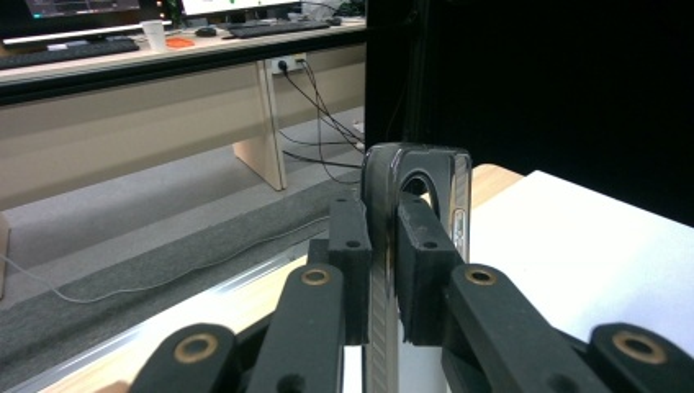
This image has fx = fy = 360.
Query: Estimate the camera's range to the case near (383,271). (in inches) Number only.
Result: 4.0
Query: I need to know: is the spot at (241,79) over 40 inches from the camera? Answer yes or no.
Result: yes
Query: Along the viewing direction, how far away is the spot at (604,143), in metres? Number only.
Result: 1.004
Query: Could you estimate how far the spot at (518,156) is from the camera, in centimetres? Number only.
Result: 124.5
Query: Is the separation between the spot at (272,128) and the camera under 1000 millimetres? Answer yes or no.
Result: no
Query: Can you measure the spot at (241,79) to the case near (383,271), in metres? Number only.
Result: 1.573
